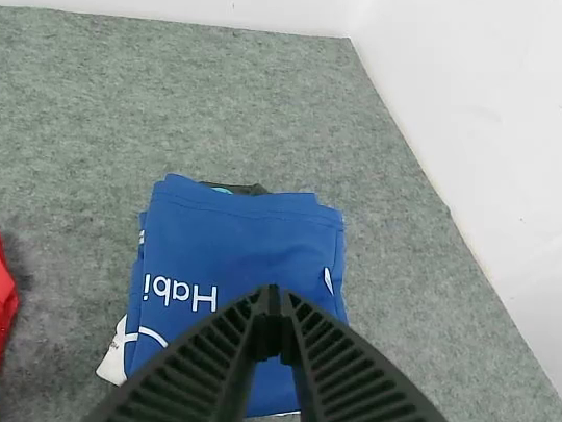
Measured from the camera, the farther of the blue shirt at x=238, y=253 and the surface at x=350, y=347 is the blue shirt at x=238, y=253.
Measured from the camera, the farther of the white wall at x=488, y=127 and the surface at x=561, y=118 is the white wall at x=488, y=127.
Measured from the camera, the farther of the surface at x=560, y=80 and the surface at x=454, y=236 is the surface at x=454, y=236.
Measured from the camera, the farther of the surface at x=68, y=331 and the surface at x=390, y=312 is the surface at x=390, y=312.
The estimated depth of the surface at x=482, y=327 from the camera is 19.3 in.
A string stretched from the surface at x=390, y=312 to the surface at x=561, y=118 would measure 9.9 in.
